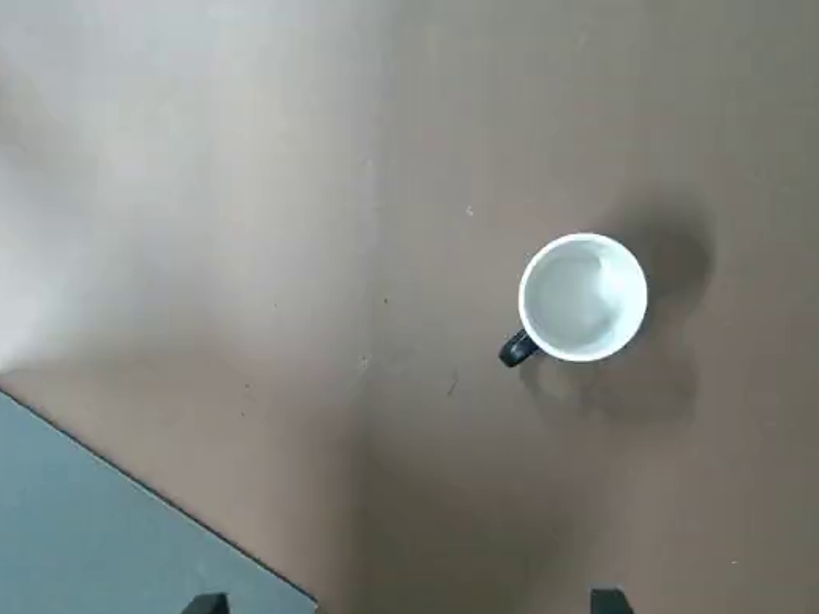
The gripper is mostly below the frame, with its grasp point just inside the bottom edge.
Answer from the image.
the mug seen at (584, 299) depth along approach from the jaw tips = 0.395 metres
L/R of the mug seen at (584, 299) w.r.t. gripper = right
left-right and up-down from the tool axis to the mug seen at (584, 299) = 0.125 metres right; 0.082 metres up
